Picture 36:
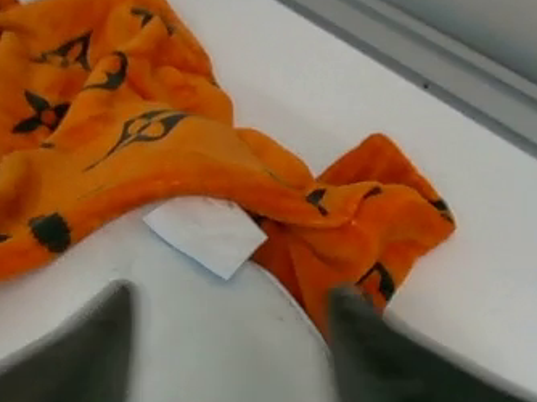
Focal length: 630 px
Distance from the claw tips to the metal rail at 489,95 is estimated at 38 cm.
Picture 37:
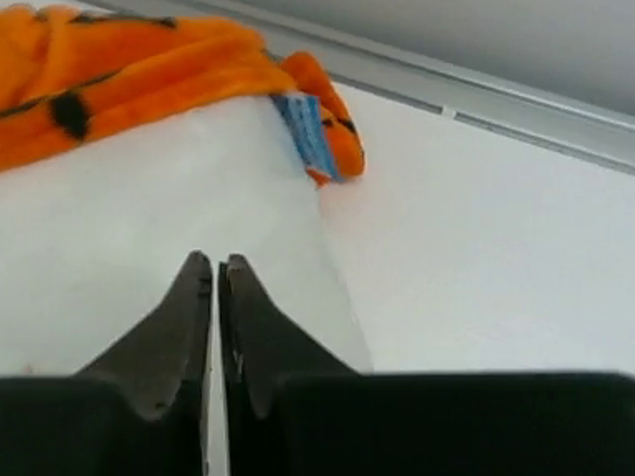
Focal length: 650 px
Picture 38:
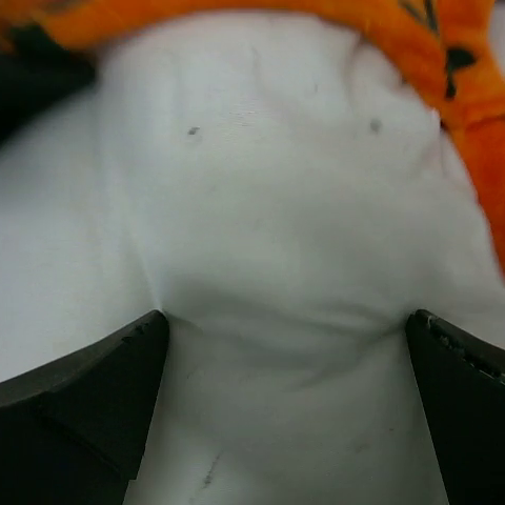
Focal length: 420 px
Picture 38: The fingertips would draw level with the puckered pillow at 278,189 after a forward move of 3 cm.
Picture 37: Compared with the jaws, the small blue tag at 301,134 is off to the right.
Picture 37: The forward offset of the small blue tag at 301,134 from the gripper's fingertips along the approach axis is 14 cm.
